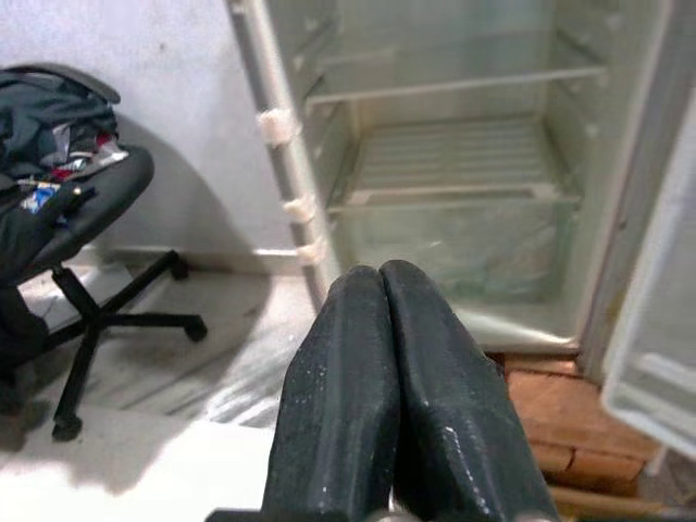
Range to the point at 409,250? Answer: Roughly 75.2 centimeters.
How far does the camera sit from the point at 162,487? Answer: Roughly 87.9 centimeters.
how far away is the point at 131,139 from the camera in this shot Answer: Roughly 115.6 centimeters.
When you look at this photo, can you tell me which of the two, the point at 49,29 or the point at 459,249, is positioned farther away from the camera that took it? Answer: The point at 49,29.
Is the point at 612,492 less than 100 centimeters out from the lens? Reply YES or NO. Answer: YES.
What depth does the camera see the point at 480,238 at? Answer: Roughly 71.3 centimeters.
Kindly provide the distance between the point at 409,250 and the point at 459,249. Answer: Roughly 8.3 centimeters.
